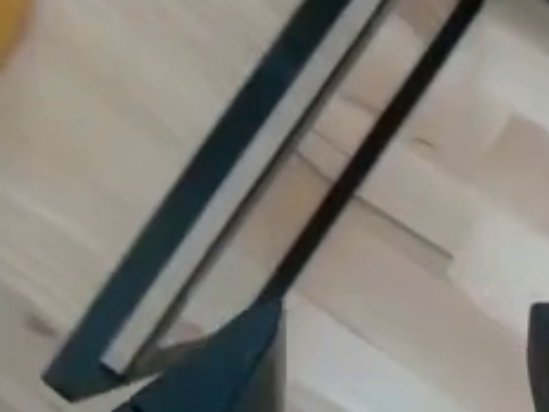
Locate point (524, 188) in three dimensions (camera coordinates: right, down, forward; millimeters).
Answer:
(119, -8, 358)

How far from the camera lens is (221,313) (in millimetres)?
387

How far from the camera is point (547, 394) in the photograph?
0.099m

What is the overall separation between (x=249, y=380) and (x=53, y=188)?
0.601 ft

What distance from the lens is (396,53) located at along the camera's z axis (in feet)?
1.242

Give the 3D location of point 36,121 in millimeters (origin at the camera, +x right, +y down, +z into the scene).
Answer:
(-74, -26, 252)

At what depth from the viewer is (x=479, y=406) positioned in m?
0.354

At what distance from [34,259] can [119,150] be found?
0.142 ft

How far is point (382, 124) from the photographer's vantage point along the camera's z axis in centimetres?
37.7

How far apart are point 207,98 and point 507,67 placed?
0.610 feet

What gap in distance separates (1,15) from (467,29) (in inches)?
8.73

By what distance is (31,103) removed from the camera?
0.253m

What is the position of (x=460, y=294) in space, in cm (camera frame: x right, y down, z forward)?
(8.9, 4.2, 36.0)

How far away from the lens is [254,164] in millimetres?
212

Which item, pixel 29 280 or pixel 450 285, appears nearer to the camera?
pixel 29 280

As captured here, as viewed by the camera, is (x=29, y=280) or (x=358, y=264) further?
(x=358, y=264)

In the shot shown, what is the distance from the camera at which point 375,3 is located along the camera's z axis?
0.692 ft

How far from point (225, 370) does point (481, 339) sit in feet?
0.974

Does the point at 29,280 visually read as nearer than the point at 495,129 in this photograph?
Yes

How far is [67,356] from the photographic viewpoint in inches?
8.12
